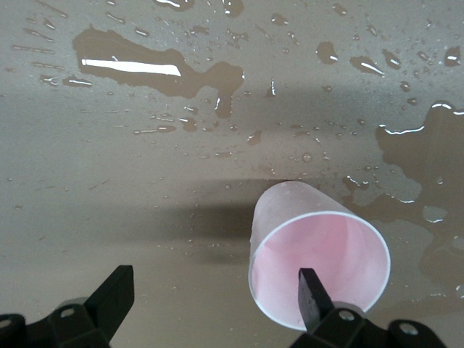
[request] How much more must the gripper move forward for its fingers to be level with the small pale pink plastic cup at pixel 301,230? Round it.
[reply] Roughly 7 centimeters.
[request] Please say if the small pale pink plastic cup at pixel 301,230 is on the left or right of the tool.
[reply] For the small pale pink plastic cup at pixel 301,230, it's right.
